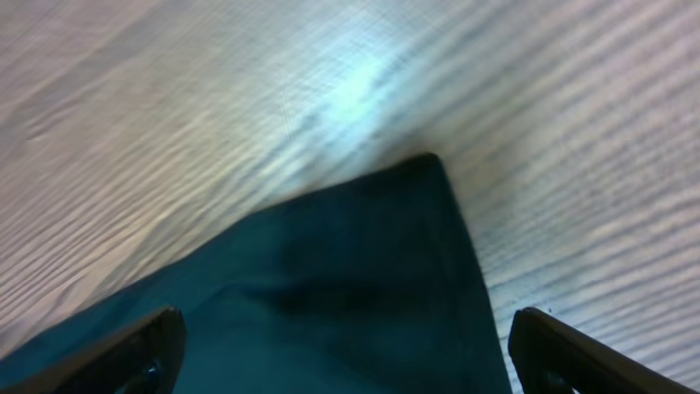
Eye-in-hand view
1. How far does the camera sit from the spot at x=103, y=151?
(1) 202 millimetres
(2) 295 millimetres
1
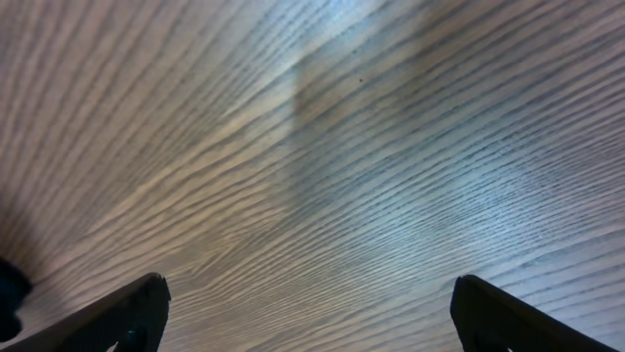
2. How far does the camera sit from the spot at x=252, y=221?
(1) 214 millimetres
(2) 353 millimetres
1
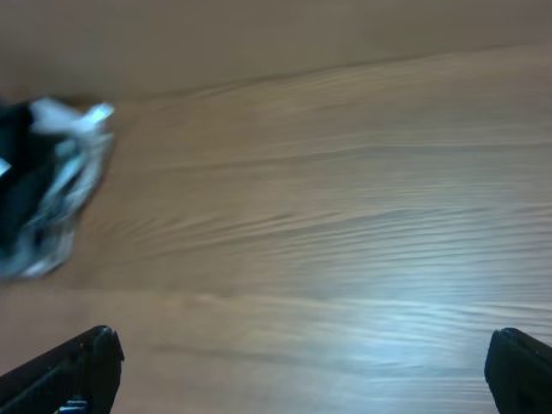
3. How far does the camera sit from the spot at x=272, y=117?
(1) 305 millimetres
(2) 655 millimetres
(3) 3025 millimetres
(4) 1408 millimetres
2
